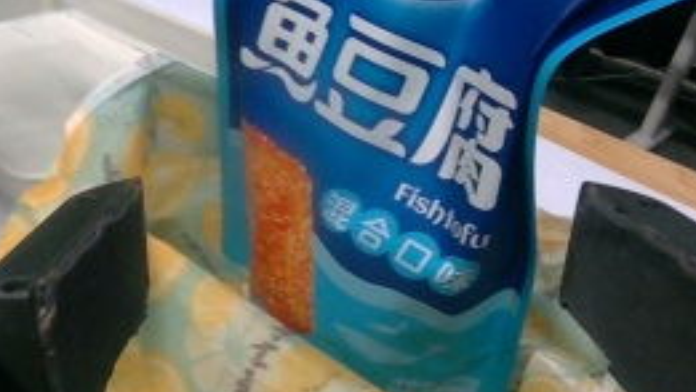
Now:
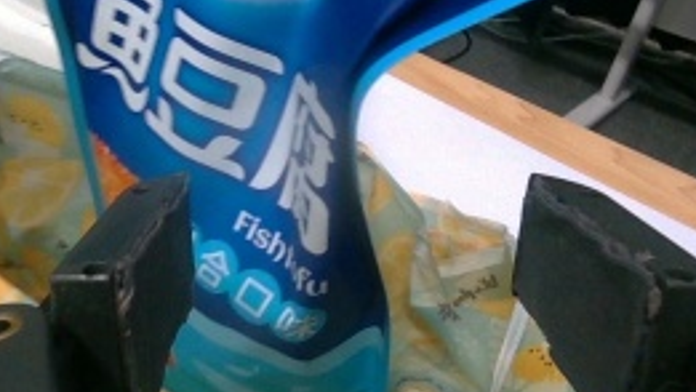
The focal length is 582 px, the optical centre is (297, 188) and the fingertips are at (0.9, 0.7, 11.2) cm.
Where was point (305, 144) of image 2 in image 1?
[475, 120]
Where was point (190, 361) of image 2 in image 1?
[331, 324]
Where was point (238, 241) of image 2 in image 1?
[399, 208]
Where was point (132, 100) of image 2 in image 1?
[297, 93]
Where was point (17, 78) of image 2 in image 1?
[176, 80]
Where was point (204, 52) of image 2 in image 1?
[378, 48]
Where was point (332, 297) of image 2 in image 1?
[489, 251]
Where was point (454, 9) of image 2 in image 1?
[622, 6]
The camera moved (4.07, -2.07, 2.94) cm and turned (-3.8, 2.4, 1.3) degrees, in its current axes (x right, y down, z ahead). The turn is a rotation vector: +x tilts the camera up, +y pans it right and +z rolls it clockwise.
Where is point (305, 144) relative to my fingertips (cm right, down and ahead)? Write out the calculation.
Match in image 1: (475, 120)
Lens distortion: small
With the camera's turn undone = (475, 120) rotated by (3.8, -2.4, -1.3) degrees = (448, 78)
Shift in x = 448 - 305 = 143 px
Pixels from centre = 448 - 297 = 151 px
Depth = (focal length * move right - pixels from centre * move ahead) / shift = (582 * 4.07 - 151 * 2.94) / 143 = (2368.74 - 443.94) / 143 = 1924.8 / 143 = 13.5 cm
Right of the camera = (x - centre x) * depth / focal length = (305 - 297) * 13.5 / 582 = 0.2 cm
Down from the camera = (y - centre y) * depth / focal length = (144 - 188) * 13.5 / 582 = -1.0 cm
From the fingertips = (right, down, depth) - fingertips = (0.2, -1.0, 13.5) - (0.9, 0.7, 11.2) = (-0.7, -1.7, 2.3) cm
Would closing now pinch that exact spot? no
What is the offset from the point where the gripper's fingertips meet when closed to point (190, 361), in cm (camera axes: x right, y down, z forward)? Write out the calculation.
Match in image 1: (331, 324)
Lens distortion: small
With the camera's turn undone = (331, 324) rotated by (3.8, -2.4, -1.3) degrees = (309, 283)
Shift in x = 309 - 190 = 119 px
Pixels from centre = 309 - 297 = 12 px
Depth = (focal length * move right - pixels from centre * move ahead) / shift = (582 * 4.07 - 12 * 2.94) / 119 = (2368.74 - 35.28) / 119 = 2333.46 / 119 = 19.6 cm
Right of the camera = (x - centre x) * depth / focal length = (190 - 297) * 19.6 / 582 = -3.6 cm
Down from the camera = (y - centre y) * depth / focal length = (361 - 188) * 19.6 / 582 = 5.8 cm
From the fingertips = (right, down, depth) - fingertips = (-3.6, 5.8, 19.6) - (0.9, 0.7, 11.2) = (-4.5, 5.1, 8.4) cm
Would closing now pinch that exact spot? no
